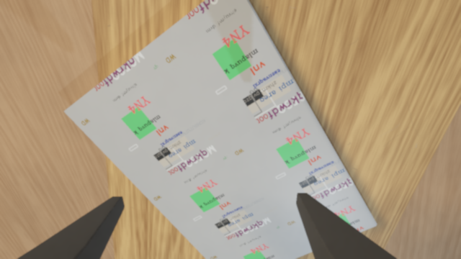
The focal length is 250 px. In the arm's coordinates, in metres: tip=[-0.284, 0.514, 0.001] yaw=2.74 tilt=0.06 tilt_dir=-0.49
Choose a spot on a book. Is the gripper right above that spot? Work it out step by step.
Book: pixel (220, 137)
Going straight down, the gripper lands at: (219, 150)
Error right in the picture: about 0.001 m
Error up in the picture: about 0.011 m
Picture right, in the arm's axes = (cos(yaw), sin(yaw)) = (cos(2.74), sin(2.74)) = (-0.920, 0.391)
Picture up, in the arm's axes = (-sin(yaw), cos(yaw)) = (-0.391, -0.920)
Move = error right * picture right + error up * picture up = 0.001 * (-0.920, 0.391) + 0.011 * (-0.391, -0.920) = (-0.005, -0.010) m
Target = tip + move = (-0.284, 0.514) + (-0.005, -0.010) = (-0.289, 0.504) m
Length of the move = sqrt((-0.005)^2 + (-0.010)^2) = 0.011 m
Lined up (within 0.02 m)? 0.011 < 0.02, so yes
